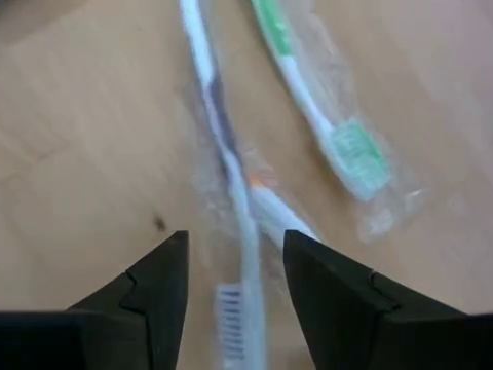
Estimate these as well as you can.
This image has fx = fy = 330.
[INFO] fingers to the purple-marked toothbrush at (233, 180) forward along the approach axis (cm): 2.8
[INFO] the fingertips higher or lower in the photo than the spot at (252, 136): lower
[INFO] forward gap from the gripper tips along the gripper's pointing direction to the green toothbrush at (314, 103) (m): 0.045
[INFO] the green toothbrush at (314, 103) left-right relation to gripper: right
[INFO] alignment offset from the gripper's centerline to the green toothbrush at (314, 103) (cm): right: 3.6, up: 4.0
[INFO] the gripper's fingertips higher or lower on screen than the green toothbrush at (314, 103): lower
